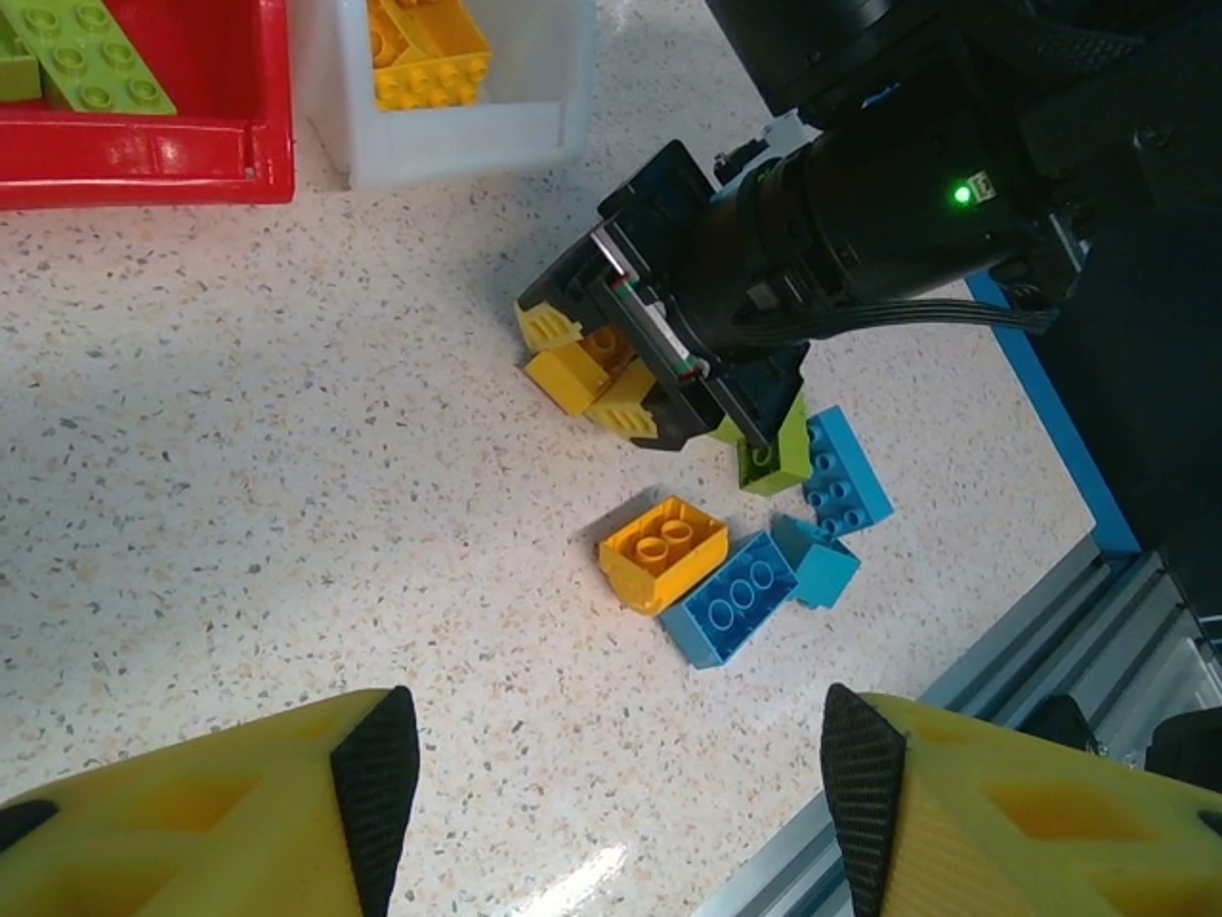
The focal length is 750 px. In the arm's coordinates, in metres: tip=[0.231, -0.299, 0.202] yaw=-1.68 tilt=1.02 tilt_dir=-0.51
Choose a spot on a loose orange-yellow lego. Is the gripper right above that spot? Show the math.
Loose orange-yellow lego: at (663, 551)
Going straight down, the gripper lands at: (314, 770)
Gap right in the picture: about 0.121 m
Gap up in the picture: about 0.088 m
Picture right, in the arm's axes = (cos(yaw), sin(yaw)) = (cos(-1.68), sin(-1.68)) = (-0.109, -0.994)
Picture up, in the arm's axes = (-sin(yaw), cos(yaw)) = (0.994, -0.109)
Move = gap right * picture right + gap up * picture up = 0.121 * (-0.109, -0.994) + 0.088 * (0.994, -0.109) = (0.074, -0.130) m
New position = tip + move = (0.231, -0.299) + (0.074, -0.130) = (0.305, -0.429) m
Length of the move = sqrt(0.074^2 + (-0.130)^2) = 0.150 m
Lined up (within 0.02 m)? 0.150 >= 0.02, so no
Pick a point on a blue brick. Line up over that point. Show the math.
Blue brick: at (848, 472)
Going straight down, the gripper lands at: (314, 770)
Gap right in the picture: about 0.230 m
Gap up in the picture: about 0.145 m
Picture right, in the arm's axes = (cos(yaw), sin(yaw)) = (cos(-1.68), sin(-1.68)) = (-0.109, -0.994)
Picture up, in the arm's axes = (-sin(yaw), cos(yaw)) = (0.994, -0.109)
Move = gap right * picture right + gap up * picture up = 0.230 * (-0.109, -0.994) + 0.145 * (0.994, -0.109) = (0.119, -0.244) m
New position = tip + move = (0.231, -0.299) + (0.119, -0.244) = (0.350, -0.543) m
Length of the move = sqrt(0.119^2 + (-0.244)^2) = 0.271 m
Lined up before the move (within 0.02 m)? 0.271 >= 0.02, so no
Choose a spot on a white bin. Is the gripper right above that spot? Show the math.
White bin: at (468, 134)
Going straight down, the gripper lands at: (314, 770)
Gap right in the picture: about 0.012 m
Gap up in the picture: about 0.249 m
Picture right, in the arm's axes = (cos(yaw), sin(yaw)) = (cos(-1.68), sin(-1.68)) = (-0.109, -0.994)
Picture up, in the arm's axes = (-sin(yaw), cos(yaw)) = (0.994, -0.109)
Move = gap right * picture right + gap up * picture up = 0.012 * (-0.109, -0.994) + 0.249 * (0.994, -0.109) = (0.246, -0.039) m
New position = tip + move = (0.231, -0.299) + (0.246, -0.039) = (0.477, -0.338) m
Length of the move = sqrt(0.246^2 + (-0.039)^2) = 0.249 m
Lined up (within 0.02 m)? 0.249 >= 0.02, so no
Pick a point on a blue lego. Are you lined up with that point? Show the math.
Blue lego: at (730, 597)
Going straight down, the gripper lands at: (314, 770)
Gap right in the picture: about 0.157 m
Gap up in the picture: about 0.074 m
Picture right, in the arm's axes = (cos(yaw), sin(yaw)) = (cos(-1.68), sin(-1.68)) = (-0.109, -0.994)
Picture up, in the arm's axes = (-sin(yaw), cos(yaw)) = (0.994, -0.109)
Move = gap right * picture right + gap up * picture up = 0.157 * (-0.109, -0.994) + 0.074 * (0.994, -0.109) = (0.056, -0.164) m
New position = tip + move = (0.231, -0.299) + (0.056, -0.164) = (0.287, -0.463) m
Length of the move = sqrt(0.056^2 + (-0.164)^2) = 0.173 m
Lined up (within 0.02 m)? 0.173 >= 0.02, so no
